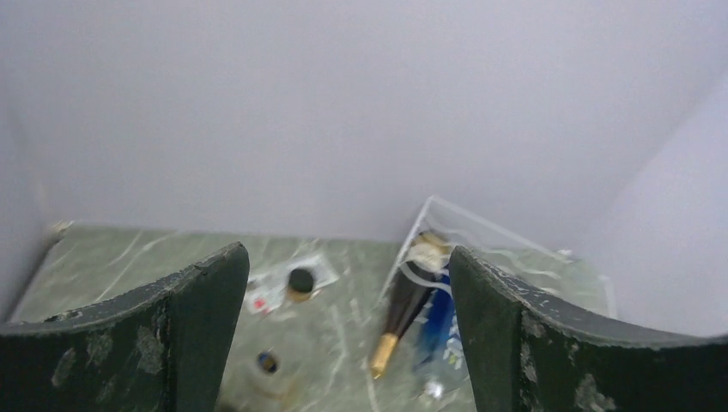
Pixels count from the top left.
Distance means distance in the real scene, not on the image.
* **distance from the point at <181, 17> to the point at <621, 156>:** 0.88 meters
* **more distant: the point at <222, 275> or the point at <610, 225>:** the point at <610, 225>
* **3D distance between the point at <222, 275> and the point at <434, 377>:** 0.50 meters
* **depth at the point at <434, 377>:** 0.54 meters
